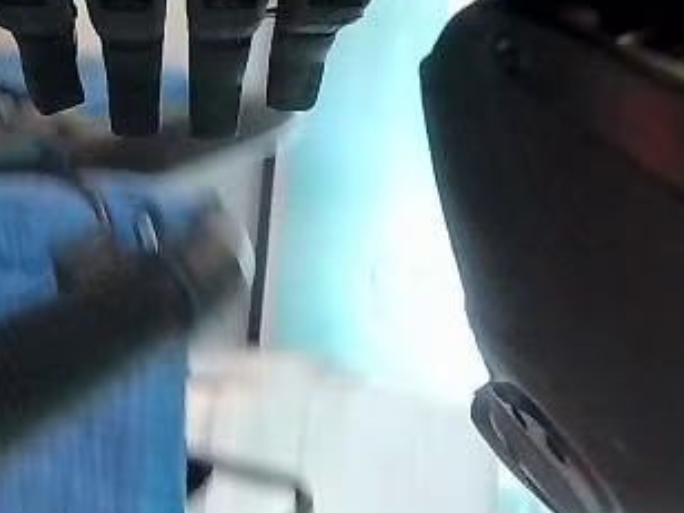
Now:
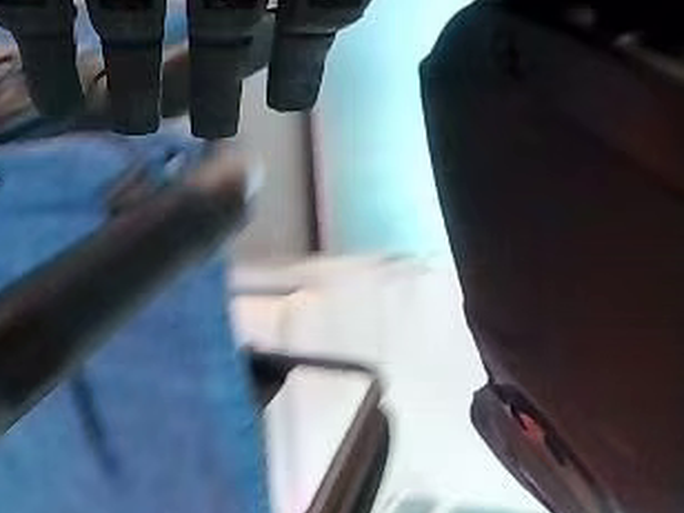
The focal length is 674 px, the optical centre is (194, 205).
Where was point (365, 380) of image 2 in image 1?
[292, 498]
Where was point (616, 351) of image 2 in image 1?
on the gripper
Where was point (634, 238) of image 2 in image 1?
on the gripper
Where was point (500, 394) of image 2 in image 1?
on the gripper
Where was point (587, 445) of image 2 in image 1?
on the gripper
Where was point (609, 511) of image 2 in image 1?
on the gripper
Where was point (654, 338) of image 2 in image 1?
on the gripper
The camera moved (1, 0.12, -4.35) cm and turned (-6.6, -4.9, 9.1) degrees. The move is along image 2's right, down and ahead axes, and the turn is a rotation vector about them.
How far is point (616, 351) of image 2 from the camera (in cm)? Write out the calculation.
In image 1: it moves with the camera, so can't triangulate
Depth ≈ 7.0 cm
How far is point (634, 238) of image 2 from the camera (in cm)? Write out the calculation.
In image 1: it moves with the camera, so can't triangulate
Depth ≈ 6.3 cm
